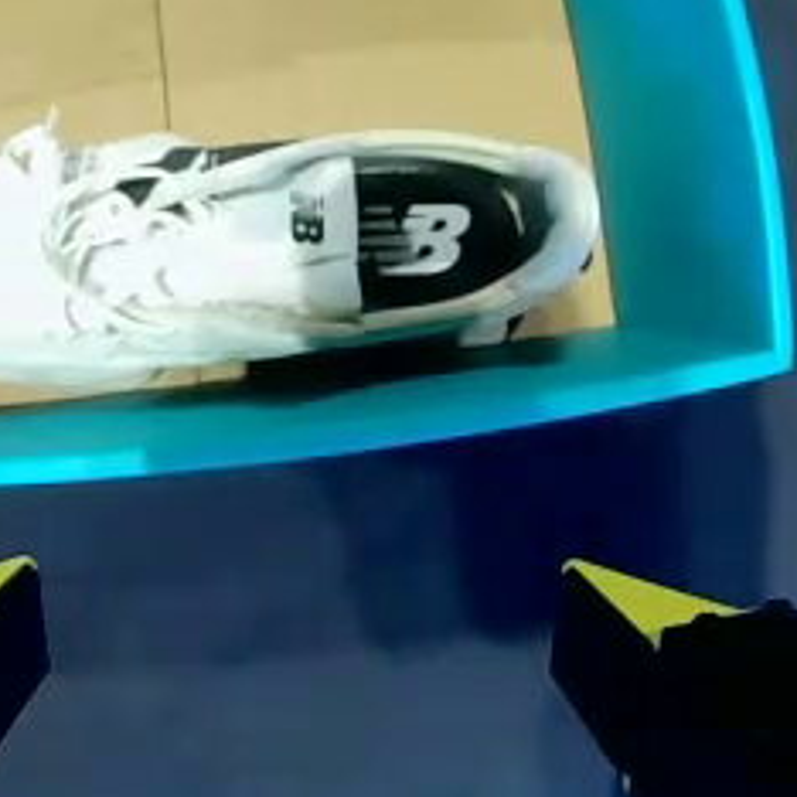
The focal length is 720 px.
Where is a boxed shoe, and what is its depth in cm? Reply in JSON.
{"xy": [257, 250], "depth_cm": 23.8}
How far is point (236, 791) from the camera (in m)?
0.350
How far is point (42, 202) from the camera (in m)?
0.247
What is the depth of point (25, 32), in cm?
33.2
